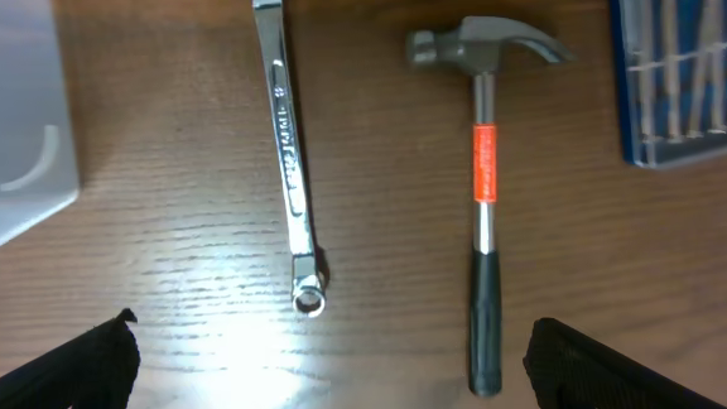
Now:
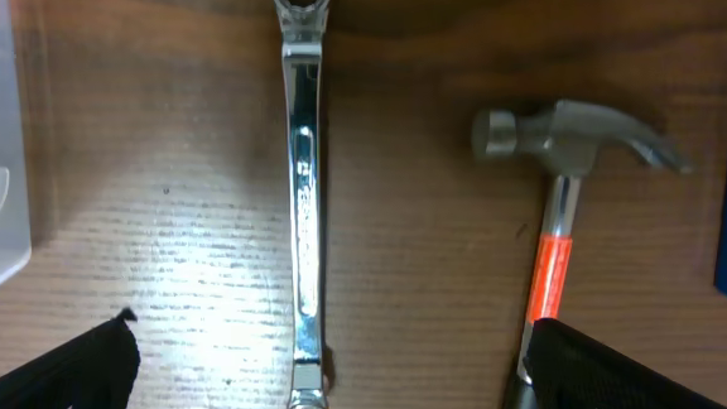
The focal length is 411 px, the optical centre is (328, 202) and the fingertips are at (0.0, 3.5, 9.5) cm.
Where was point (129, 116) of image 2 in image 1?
[144, 73]
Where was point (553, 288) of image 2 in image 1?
[487, 167]
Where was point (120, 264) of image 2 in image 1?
[147, 195]
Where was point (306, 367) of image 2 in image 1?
[302, 259]
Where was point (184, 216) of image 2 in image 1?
[193, 149]
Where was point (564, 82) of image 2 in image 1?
[472, 6]
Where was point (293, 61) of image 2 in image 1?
[262, 11]
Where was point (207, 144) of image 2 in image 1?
[206, 88]
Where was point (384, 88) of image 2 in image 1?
[335, 27]
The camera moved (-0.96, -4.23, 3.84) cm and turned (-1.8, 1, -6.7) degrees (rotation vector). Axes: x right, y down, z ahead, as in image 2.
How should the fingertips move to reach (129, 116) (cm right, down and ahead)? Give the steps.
Match in image 1: (144, 73)
Lens distortion: small
With the camera's turn undone = (144, 73) rotated by (1.8, -1, 6.7) degrees = (151, 36)
Disparity in y = 36 - 116 = -80 px
Pixels from centre = 36 - 202 = -166 px
Depth = (focal length * move down - pixels from centre * move ahead) / disparity = (411 * (-4.23) - (-166) * 3.84) / (-80) = (-1738.53 - (-637.44)) / (-80) = -1101.09 / (-80) = 13.8 cm
Right of the camera = (x - centre x) * depth / focal length = (129 - 328) * 13.8 / 411 = -6.7 cm
Down from the camera = (y - centre y) * depth / focal length = (116 - 202) * 13.8 / 411 = -2.9 cm
From the fingertips = (right, down, depth) - fingertips = (-6.7, -2.9, 13.8) - (0.0, 3.5, 9.5) = (-6.7, -6.4, 4.3) cm
Between the fingers? no
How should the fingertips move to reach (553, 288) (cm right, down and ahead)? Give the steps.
Match in image 1: (487, 167)
Lens distortion: small
With the camera's turn undone = (487, 167) rotated by (1.8, -1, 6.7) degrees = (483, 173)
Disparity in y = 173 - 288 = -115 px
Pixels from centre = 173 - 202 = -29 px
Depth = (focal length * move down - pixels from centre * move ahead) / disparity = (411 * (-4.23) - (-29) * 3.84) / (-115) = (-1738.53 - (-111.36)) / (-115) = -1627.17 / (-115) = 14.1 cm
Right of the camera = (x - centre x) * depth / focal length = (553 - 328) * 14.1 / 411 = 7.7 cm
Down from the camera = (y - centre y) * depth / focal length = (288 - 202) * 14.1 / 411 = 3.0 cm
From the fingertips = (right, down, depth) - fingertips = (7.7, 3.0, 14.1) - (0.0, 3.5, 9.5) = (7.7, -0.5, 4.6) cm
Between the fingers? no
